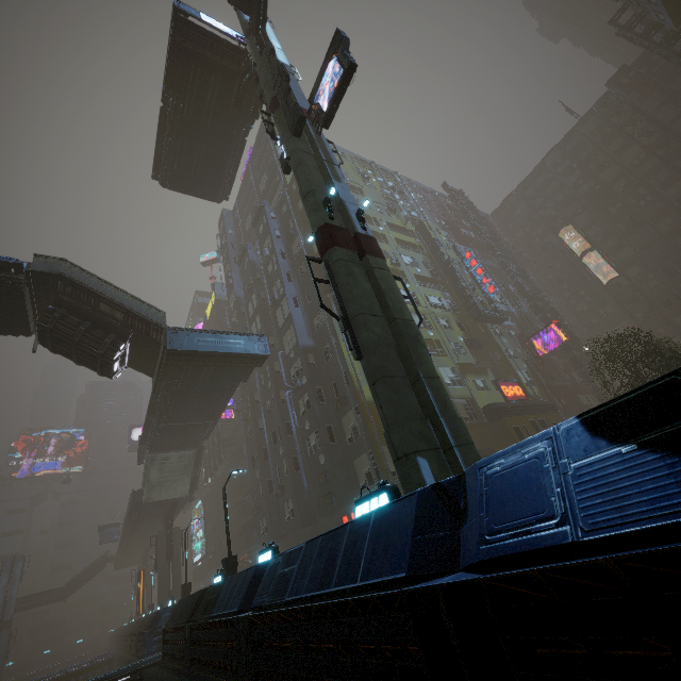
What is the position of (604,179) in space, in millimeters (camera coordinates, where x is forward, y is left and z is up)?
(53031, -41182, 25107)

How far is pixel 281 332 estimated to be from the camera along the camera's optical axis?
29875 millimetres

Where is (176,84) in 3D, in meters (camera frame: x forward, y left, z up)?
(21.80, 10.52, 16.38)

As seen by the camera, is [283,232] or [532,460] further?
[283,232]

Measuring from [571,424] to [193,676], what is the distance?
12815mm

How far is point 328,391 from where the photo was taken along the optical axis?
25.4 m

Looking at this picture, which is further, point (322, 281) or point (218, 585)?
point (218, 585)

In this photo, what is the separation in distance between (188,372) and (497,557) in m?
22.6

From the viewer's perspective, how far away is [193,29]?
1948cm

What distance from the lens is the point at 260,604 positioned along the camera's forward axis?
20.9ft

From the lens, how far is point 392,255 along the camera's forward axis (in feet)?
121

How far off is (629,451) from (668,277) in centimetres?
6020

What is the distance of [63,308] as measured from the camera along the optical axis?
59.6 feet

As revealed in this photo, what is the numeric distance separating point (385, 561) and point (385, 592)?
0.31 m

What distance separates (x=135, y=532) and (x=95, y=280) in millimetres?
38072

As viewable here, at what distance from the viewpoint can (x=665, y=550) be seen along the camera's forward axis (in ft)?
5.83

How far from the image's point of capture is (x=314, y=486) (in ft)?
76.3

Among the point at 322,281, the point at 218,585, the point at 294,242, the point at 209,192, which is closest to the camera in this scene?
the point at 322,281

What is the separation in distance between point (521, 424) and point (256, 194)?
3938 centimetres

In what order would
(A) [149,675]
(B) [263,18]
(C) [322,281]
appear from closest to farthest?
(C) [322,281] → (A) [149,675] → (B) [263,18]

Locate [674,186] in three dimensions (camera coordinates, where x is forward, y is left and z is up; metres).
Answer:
(46.22, -45.28, 20.87)

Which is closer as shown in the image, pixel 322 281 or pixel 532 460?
pixel 532 460

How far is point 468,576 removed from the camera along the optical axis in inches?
111
